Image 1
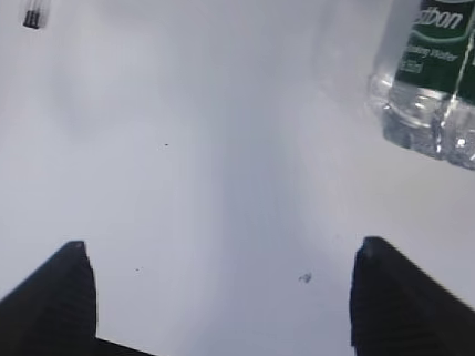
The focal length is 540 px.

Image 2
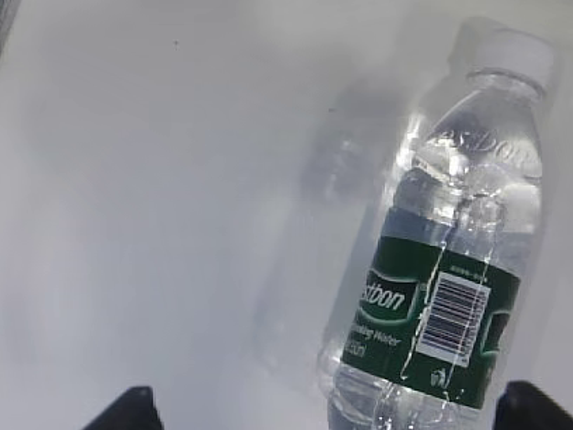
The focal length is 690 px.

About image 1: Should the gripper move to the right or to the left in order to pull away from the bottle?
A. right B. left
B
